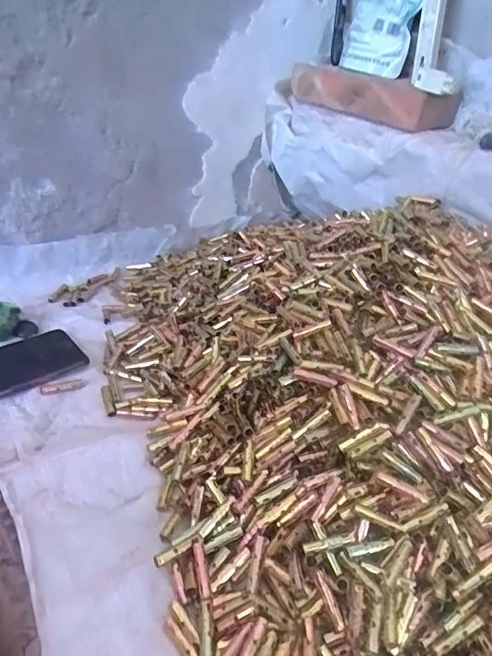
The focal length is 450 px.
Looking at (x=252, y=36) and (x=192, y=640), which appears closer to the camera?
(x=192, y=640)

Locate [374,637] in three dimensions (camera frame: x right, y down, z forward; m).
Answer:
(0.087, 0.210, 0.301)

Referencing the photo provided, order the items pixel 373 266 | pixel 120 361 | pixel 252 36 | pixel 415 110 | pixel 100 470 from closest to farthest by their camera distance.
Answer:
pixel 100 470, pixel 373 266, pixel 120 361, pixel 415 110, pixel 252 36

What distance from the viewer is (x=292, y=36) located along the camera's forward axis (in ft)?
2.405

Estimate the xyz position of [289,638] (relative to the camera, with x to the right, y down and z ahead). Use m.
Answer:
(0.030, 0.211, 0.303)

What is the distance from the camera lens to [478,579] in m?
0.311

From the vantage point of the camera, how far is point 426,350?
1.328 feet

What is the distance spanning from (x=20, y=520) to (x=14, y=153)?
0.410 meters

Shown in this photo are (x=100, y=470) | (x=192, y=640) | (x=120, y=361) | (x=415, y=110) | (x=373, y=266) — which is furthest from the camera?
(x=415, y=110)

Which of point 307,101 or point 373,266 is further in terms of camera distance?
point 307,101

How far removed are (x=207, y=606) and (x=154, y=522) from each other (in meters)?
0.082

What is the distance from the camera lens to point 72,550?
33.3 centimetres

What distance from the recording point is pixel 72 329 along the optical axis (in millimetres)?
562

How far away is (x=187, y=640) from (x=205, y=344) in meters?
0.268

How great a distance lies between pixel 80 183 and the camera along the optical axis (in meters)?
0.606

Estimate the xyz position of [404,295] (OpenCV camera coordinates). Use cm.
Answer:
(15.8, -3.3, 44.1)

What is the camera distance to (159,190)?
0.694 meters

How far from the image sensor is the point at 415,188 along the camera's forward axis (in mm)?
630

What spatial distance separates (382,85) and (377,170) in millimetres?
112

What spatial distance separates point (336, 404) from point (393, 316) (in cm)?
11.2

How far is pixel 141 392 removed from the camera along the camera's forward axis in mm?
488

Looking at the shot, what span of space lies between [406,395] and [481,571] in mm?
138

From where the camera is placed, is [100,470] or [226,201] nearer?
[100,470]
